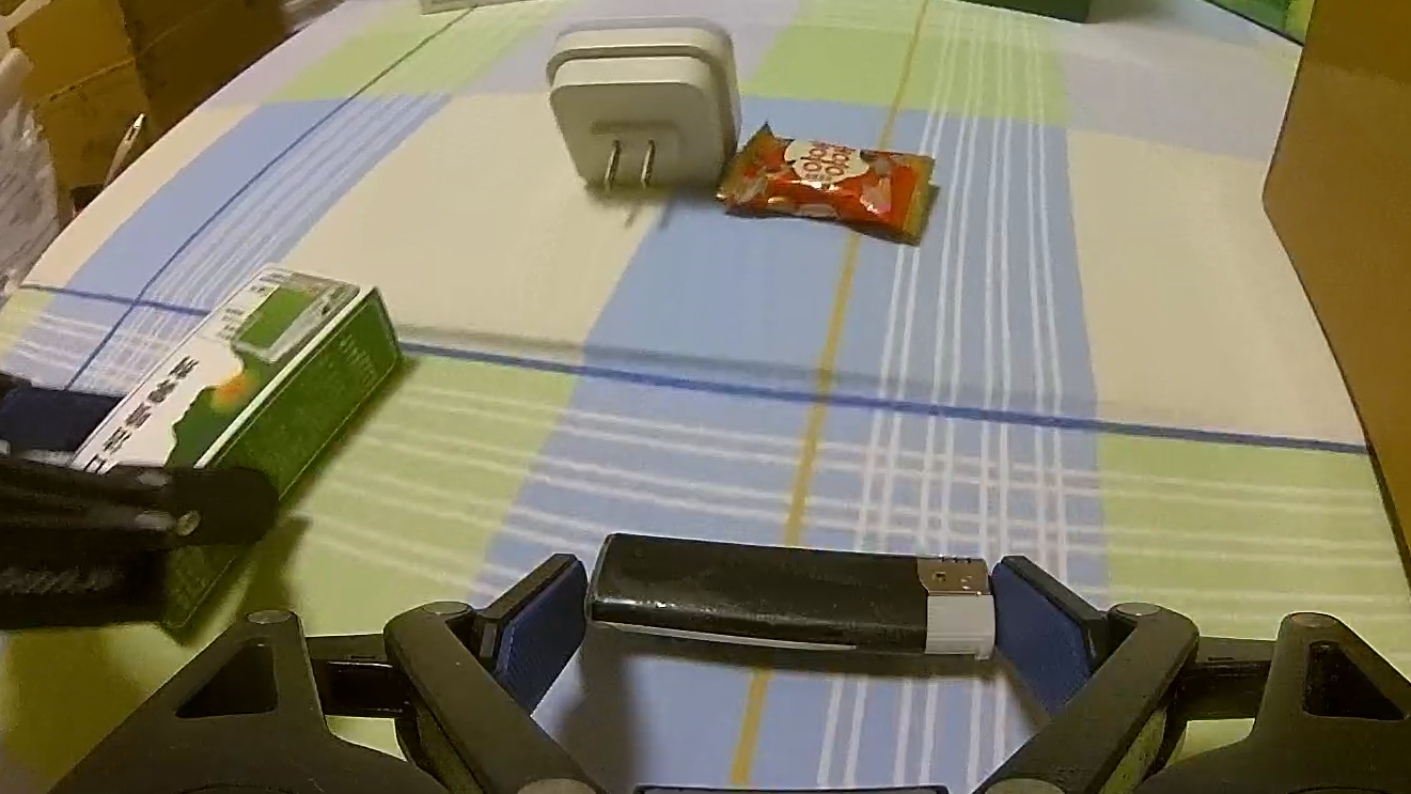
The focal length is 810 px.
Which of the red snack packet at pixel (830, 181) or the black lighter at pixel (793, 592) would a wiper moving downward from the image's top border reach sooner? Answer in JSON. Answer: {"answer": "the red snack packet"}
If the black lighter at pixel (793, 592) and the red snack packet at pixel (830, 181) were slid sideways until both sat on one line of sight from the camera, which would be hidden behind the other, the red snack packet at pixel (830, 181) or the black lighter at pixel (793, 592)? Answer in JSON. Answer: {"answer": "the red snack packet"}
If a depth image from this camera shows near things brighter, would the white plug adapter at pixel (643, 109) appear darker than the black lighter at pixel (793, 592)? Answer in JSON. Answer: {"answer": "yes"}
